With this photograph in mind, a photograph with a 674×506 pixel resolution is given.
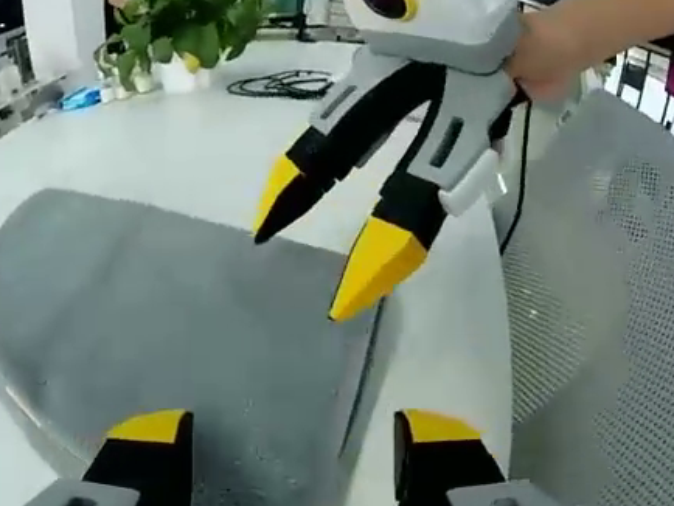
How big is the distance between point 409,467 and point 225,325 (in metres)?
0.132

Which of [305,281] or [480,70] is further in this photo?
[305,281]

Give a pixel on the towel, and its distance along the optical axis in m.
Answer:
[156, 337], 0.164 m

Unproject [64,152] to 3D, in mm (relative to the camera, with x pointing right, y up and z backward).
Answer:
(-433, 169, -377)

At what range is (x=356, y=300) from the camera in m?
0.135

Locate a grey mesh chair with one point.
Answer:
(629,353)

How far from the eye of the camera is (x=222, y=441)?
123mm

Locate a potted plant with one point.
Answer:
[187, 19]

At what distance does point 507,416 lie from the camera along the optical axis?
0.146 m

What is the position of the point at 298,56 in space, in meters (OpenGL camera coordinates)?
(-0.115, 0.671, -0.975)

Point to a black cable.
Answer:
(280, 84)

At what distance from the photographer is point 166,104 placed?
521 millimetres

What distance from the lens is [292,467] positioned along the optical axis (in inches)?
4.68

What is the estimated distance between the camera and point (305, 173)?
0.166 m

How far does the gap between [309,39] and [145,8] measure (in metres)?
1.318

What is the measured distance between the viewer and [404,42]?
134 mm

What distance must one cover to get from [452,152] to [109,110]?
2.352 ft

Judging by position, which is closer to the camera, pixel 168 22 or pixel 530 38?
pixel 530 38

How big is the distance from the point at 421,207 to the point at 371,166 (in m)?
0.228

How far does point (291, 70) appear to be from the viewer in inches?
27.43

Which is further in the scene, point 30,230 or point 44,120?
point 44,120
